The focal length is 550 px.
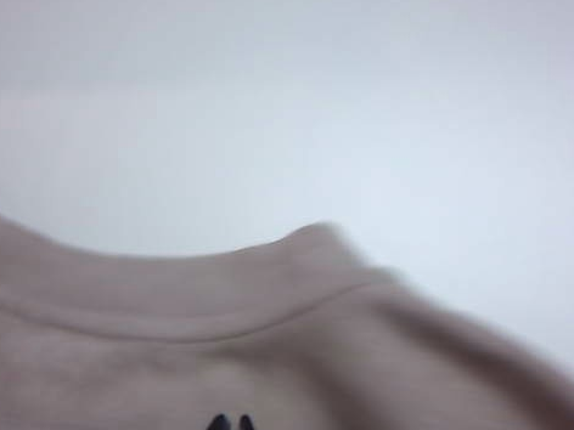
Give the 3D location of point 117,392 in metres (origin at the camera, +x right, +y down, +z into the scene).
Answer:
(-0.052, 0.055, 0.171)

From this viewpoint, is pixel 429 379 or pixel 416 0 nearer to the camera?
pixel 429 379

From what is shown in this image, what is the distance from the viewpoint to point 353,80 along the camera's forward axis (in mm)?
184

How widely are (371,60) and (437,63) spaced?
0.022 meters

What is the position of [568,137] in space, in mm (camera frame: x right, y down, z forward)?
(77, -21, 153)

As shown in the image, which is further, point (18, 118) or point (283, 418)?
point (18, 118)

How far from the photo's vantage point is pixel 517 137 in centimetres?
15.8

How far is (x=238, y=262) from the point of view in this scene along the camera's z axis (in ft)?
0.559

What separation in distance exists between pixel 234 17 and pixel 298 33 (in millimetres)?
30

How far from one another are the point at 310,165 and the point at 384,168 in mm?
24

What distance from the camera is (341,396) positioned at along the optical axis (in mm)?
140

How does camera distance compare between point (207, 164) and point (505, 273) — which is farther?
point (207, 164)

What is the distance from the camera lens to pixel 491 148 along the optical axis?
0.522ft

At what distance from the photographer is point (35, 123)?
9.06 inches

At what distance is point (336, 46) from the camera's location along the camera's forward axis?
0.192m

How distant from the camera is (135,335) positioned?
17.5 centimetres

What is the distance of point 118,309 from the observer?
181 mm

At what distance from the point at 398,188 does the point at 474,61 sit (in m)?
0.047

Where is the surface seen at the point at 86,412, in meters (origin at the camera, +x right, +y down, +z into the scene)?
(-0.062, 0.061, 0.171)

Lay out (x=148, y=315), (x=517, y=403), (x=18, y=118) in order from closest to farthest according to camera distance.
(x=517, y=403), (x=148, y=315), (x=18, y=118)

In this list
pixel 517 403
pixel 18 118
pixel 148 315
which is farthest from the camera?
pixel 18 118

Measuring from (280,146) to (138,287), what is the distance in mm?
66

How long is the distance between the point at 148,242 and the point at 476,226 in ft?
0.346
